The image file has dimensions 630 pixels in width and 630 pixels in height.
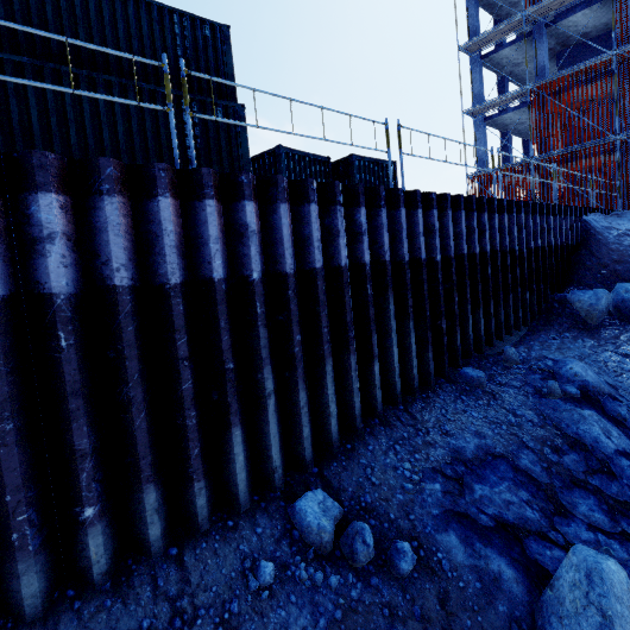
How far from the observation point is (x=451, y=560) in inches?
178

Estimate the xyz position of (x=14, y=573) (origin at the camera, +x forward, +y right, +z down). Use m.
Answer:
(3.38, -2.49, 2.13)

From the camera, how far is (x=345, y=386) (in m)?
5.80

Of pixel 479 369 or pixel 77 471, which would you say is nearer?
pixel 77 471

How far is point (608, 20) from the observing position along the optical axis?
20.7 meters

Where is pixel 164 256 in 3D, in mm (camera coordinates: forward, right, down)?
(3982, -1560, -627)

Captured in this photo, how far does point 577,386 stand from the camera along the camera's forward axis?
7142 millimetres

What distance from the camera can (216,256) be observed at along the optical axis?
4.33m

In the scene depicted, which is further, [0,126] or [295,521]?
[0,126]

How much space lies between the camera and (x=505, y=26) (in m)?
21.1

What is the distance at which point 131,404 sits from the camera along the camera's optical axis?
3.85m

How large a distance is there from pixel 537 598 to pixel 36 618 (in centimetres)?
490

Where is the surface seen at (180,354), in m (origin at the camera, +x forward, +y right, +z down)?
(4.12, -1.43, 0.41)

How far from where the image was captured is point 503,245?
895 cm

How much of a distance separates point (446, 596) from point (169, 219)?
16.5 ft

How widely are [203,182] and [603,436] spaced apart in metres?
7.06

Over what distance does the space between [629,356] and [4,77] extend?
36.8 feet

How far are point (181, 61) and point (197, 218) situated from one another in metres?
1.98

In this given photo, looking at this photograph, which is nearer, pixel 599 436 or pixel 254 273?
pixel 254 273

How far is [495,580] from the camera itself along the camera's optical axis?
4.33 meters

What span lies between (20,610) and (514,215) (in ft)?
34.8

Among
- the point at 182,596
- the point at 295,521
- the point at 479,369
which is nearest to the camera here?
the point at 182,596

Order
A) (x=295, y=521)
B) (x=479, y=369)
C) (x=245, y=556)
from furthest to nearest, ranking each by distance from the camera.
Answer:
(x=479, y=369)
(x=295, y=521)
(x=245, y=556)
